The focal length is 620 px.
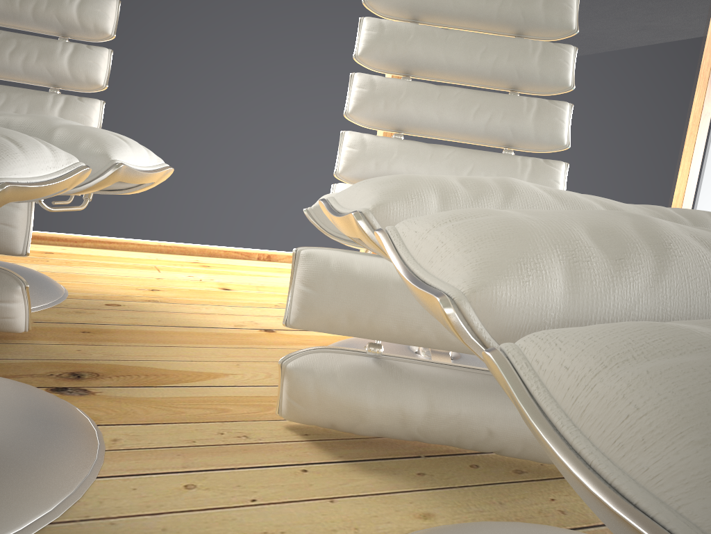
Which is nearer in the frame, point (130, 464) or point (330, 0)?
point (130, 464)

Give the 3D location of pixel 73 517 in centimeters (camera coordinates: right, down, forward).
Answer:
(-32, 30, 69)

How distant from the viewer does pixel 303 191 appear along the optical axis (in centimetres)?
260

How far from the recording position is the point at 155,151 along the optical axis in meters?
2.35

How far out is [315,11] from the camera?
2.49 metres

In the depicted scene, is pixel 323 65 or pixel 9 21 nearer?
pixel 9 21

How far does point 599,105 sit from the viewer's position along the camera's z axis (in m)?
3.12

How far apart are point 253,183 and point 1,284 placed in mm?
1413

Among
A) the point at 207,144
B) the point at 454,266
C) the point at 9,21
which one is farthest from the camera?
the point at 207,144

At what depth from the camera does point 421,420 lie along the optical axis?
0.93 m

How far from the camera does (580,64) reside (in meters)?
3.03

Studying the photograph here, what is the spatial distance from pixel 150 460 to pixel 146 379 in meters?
0.30

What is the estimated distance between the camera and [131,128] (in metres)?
2.30

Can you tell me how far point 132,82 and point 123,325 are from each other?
1208mm

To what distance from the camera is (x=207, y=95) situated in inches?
94.0

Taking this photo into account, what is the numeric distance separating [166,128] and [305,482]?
1823 mm

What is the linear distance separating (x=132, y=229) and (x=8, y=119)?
1.71 meters

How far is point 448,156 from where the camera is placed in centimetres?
148

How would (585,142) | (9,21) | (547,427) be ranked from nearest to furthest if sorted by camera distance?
1. (547,427)
2. (9,21)
3. (585,142)

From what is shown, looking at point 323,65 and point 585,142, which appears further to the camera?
point 585,142

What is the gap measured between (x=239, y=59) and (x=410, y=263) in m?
2.25

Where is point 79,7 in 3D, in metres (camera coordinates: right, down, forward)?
(-0.78, -0.68, 1.74)

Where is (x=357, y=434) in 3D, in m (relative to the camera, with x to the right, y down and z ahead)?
(0.00, 0.29, 0.96)
